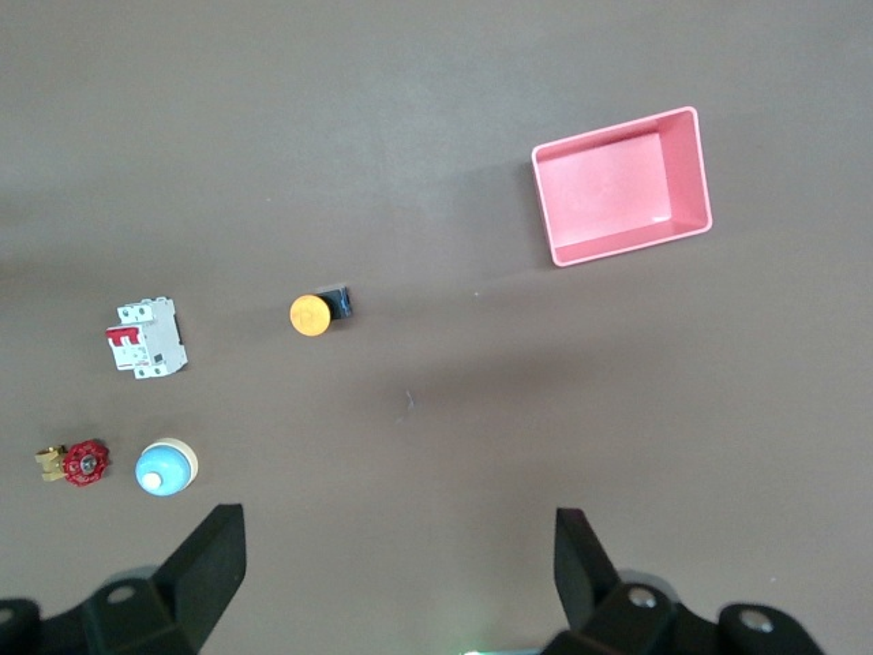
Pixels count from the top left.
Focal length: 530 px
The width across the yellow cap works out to 37 millimeters.
